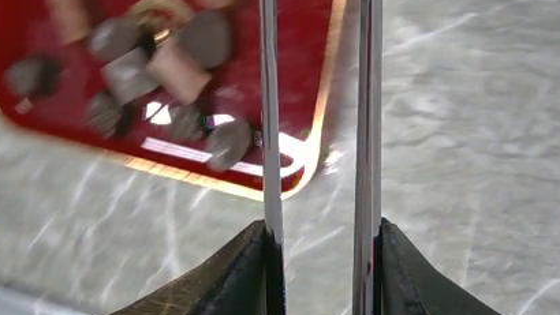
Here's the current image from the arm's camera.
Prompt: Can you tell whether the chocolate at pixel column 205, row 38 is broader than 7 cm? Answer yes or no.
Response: no

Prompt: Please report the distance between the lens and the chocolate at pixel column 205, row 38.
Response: 32.5 cm

